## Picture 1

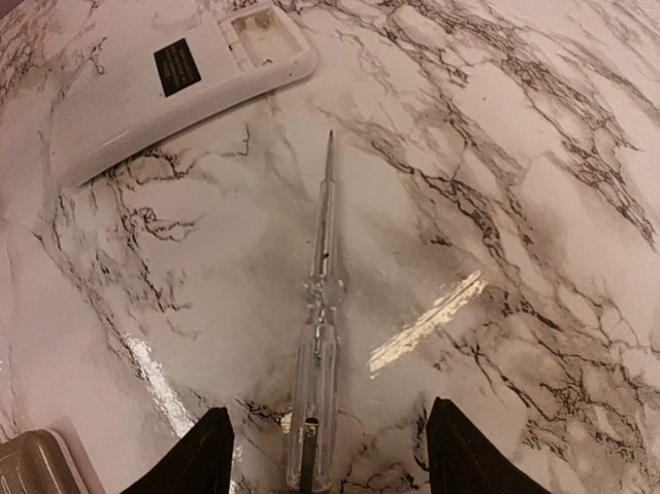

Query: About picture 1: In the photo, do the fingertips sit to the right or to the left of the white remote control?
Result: right
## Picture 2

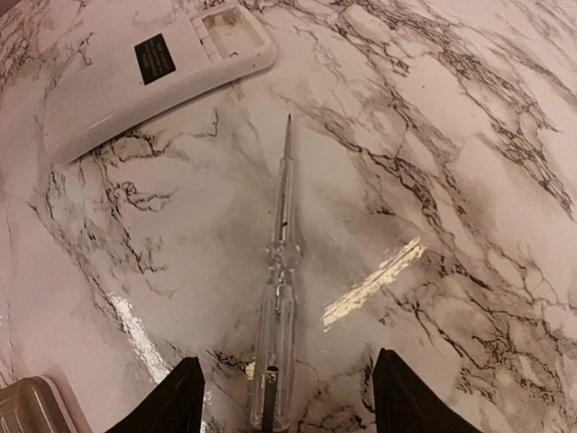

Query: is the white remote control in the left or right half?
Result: left
